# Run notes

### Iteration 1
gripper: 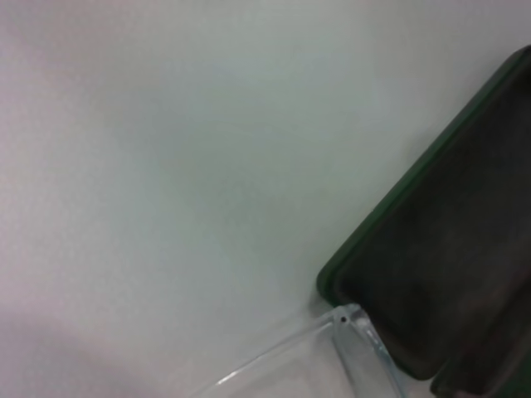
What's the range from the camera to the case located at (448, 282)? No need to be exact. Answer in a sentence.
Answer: Its depth is about 0.22 metres.

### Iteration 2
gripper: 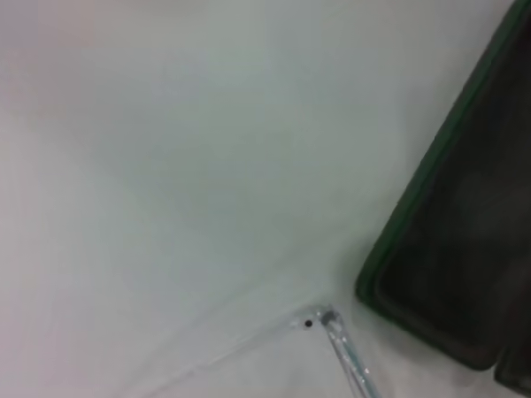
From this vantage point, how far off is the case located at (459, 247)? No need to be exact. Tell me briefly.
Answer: Looks like 0.22 metres.
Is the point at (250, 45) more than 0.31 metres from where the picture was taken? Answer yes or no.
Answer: no

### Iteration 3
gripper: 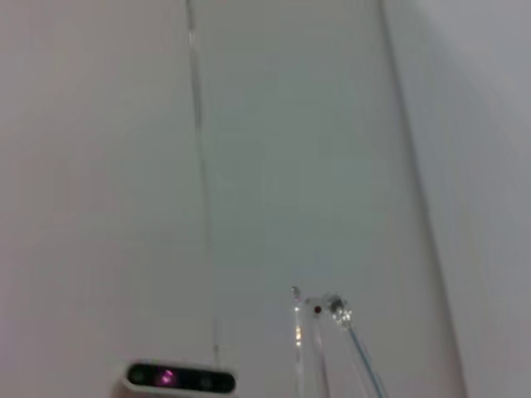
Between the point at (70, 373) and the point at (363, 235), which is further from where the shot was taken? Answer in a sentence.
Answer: The point at (363, 235) lies farther out.
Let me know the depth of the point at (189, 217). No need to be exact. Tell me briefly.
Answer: Roughly 0.71 metres.

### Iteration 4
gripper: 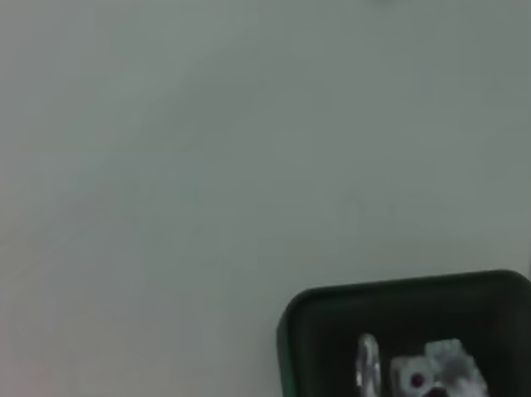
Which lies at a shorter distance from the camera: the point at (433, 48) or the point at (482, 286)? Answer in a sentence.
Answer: It looks like the point at (482, 286) is nearer.
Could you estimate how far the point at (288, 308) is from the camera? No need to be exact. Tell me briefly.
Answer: 0.24 metres or so.
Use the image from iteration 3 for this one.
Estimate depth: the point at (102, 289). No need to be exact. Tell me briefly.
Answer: Close to 0.67 metres.
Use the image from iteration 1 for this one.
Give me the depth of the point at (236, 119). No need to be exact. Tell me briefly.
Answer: About 0.21 metres.
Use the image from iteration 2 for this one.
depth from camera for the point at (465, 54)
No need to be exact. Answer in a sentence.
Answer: The depth is 0.23 metres.
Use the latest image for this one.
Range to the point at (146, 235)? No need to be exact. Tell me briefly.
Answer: Close to 0.25 metres.
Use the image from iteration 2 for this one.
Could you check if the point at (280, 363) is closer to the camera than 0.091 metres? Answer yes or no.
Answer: no
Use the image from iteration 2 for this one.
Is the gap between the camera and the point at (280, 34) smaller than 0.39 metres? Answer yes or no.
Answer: yes
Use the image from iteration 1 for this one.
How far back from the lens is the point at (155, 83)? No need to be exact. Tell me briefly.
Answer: Around 0.20 metres.
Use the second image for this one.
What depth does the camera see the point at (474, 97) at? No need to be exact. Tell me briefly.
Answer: About 0.22 metres.
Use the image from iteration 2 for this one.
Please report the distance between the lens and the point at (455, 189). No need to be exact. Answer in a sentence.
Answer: That's 0.22 metres.
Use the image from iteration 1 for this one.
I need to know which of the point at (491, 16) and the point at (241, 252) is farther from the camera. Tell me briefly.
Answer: The point at (491, 16).
